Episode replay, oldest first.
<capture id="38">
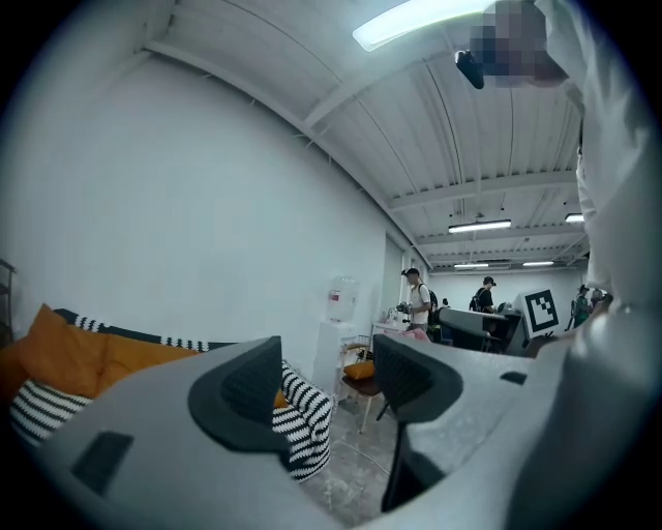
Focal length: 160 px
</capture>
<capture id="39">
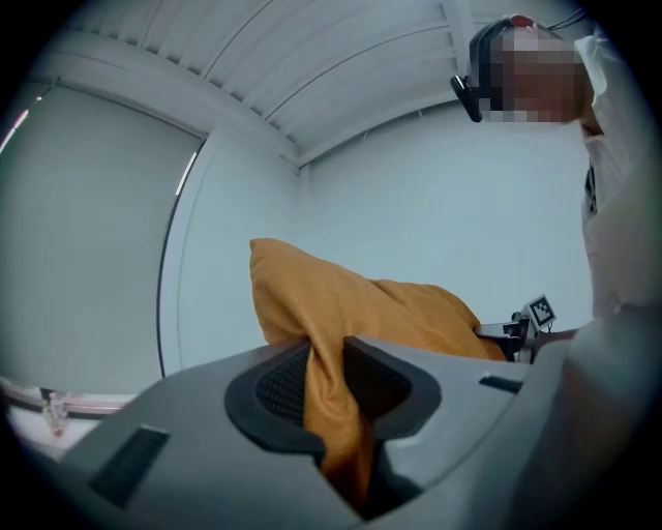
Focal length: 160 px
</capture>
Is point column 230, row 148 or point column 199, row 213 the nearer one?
point column 199, row 213
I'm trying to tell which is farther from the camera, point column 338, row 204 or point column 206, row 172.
point column 338, row 204
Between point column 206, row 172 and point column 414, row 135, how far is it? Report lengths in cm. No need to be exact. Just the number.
174
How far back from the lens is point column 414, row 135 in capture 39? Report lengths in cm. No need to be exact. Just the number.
110
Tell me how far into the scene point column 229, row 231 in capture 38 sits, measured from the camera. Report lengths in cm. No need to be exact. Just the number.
102
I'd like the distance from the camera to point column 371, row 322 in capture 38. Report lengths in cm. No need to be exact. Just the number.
237
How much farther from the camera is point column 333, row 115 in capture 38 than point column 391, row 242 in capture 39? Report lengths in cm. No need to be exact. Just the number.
28
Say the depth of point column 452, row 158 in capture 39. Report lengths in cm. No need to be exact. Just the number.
90
